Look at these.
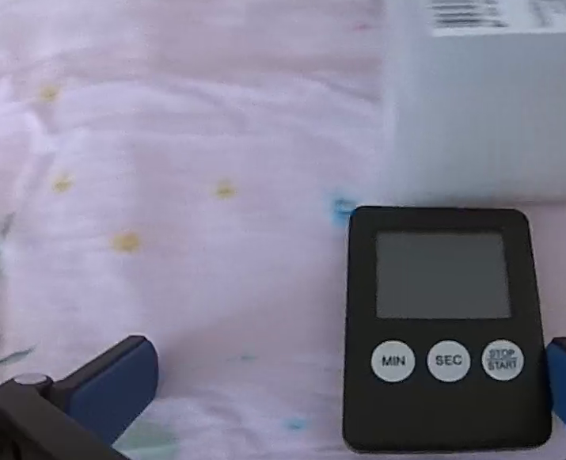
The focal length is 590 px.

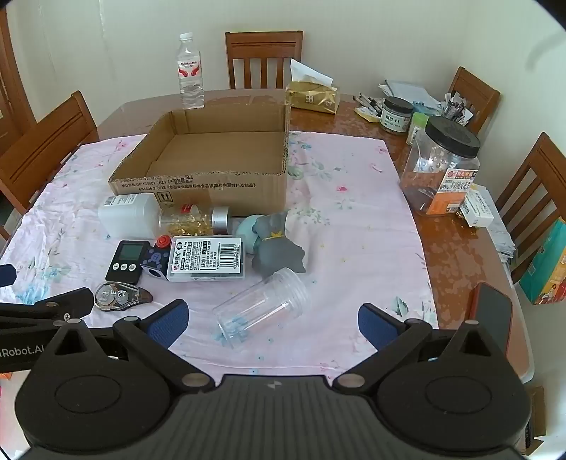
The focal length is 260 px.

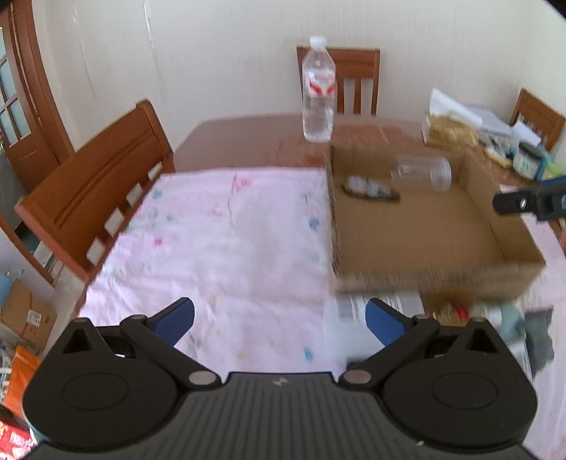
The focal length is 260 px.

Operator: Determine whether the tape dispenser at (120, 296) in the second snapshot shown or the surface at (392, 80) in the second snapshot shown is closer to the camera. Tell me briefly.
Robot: Closer: the tape dispenser at (120, 296) in the second snapshot shown
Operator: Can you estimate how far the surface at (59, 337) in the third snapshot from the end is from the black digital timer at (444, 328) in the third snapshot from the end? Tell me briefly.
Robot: Straight line: 10.5 centimetres.
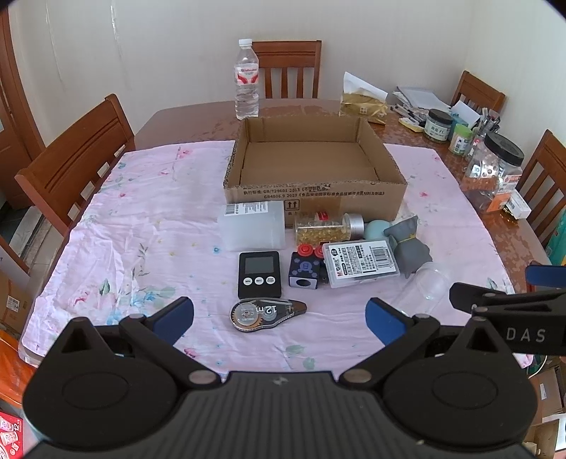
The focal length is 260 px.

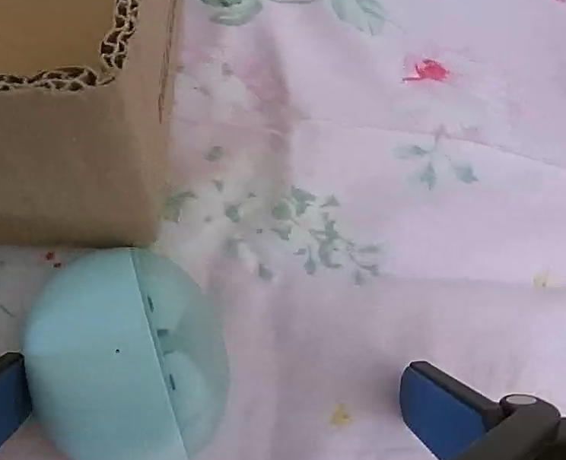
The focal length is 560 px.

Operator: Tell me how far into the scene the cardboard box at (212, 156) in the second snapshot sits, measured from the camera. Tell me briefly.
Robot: 44.4 centimetres or so.
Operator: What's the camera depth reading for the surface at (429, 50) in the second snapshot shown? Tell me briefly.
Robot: About 95.0 centimetres.
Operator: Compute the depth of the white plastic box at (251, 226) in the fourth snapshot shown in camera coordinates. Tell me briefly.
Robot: Estimated at 31.7 centimetres.
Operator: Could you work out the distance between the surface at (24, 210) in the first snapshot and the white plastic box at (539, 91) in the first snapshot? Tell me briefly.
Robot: Estimated: 15.5 centimetres.
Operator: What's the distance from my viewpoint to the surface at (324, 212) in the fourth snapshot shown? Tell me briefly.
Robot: 34.4 centimetres, roughly.
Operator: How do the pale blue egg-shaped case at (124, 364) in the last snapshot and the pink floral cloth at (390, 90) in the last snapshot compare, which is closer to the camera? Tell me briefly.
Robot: The pale blue egg-shaped case is closest.
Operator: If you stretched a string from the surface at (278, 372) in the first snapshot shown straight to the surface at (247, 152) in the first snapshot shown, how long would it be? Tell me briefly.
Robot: approx 7.1 centimetres
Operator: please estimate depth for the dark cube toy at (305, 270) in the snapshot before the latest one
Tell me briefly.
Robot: I'd say 30.3 centimetres.
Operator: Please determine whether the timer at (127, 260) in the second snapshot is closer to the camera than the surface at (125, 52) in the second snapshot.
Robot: yes
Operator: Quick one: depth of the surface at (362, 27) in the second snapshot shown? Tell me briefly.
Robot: The camera is 94.2 centimetres from the surface at (362, 27) in the second snapshot shown.
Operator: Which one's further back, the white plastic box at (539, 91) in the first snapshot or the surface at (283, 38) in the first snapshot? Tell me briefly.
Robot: The surface at (283, 38) in the first snapshot lies farther out.
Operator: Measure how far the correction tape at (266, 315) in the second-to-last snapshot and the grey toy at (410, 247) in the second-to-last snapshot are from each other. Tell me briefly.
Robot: 19.9 centimetres
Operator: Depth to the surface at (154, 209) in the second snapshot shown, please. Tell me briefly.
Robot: About 32.2 centimetres.
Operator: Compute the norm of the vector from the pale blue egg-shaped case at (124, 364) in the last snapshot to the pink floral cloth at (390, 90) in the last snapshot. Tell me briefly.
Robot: Close to 13.2 centimetres.
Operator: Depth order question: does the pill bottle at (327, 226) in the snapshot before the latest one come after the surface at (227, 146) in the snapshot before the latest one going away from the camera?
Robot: no
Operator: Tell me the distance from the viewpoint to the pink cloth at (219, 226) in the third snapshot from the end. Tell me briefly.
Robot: Depth: 35.6 centimetres.
